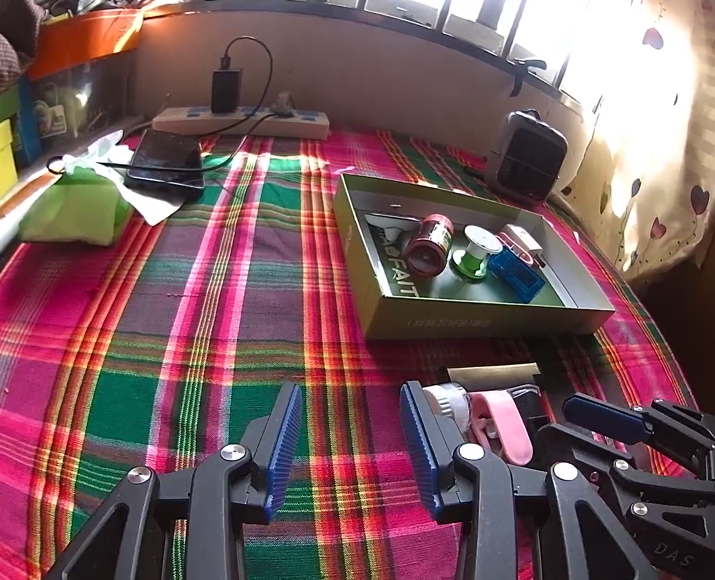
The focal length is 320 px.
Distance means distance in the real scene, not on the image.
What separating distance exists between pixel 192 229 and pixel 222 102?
273 millimetres

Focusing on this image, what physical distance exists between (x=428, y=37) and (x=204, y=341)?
1.901 feet

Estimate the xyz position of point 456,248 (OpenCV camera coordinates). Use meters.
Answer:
(0.089, -0.038, 0.280)

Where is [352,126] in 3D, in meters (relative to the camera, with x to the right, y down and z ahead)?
(-0.008, -0.288, 0.513)

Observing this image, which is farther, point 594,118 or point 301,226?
point 594,118

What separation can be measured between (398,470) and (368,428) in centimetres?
2.6

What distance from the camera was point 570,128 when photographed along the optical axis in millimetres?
531

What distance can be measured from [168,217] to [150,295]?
0.287 feet

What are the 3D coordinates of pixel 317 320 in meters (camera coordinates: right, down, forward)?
(-0.023, 0.018, 0.187)

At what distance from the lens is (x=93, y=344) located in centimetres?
13.4

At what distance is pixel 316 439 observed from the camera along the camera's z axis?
13.6 centimetres

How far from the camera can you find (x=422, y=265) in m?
0.229

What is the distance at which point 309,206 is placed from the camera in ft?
0.902

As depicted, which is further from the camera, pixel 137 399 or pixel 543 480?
pixel 137 399

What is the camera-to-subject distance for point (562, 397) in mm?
187

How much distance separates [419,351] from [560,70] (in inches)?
26.99

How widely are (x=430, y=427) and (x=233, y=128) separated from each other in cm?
43.3

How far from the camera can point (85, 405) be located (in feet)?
0.362

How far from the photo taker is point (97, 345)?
0.135m

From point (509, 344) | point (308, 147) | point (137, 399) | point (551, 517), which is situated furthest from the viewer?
point (308, 147)

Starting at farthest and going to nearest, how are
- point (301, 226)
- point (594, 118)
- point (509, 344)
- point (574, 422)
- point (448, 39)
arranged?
1. point (594, 118)
2. point (448, 39)
3. point (301, 226)
4. point (509, 344)
5. point (574, 422)

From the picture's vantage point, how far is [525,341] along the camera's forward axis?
21.7 cm

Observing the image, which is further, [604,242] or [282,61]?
[604,242]
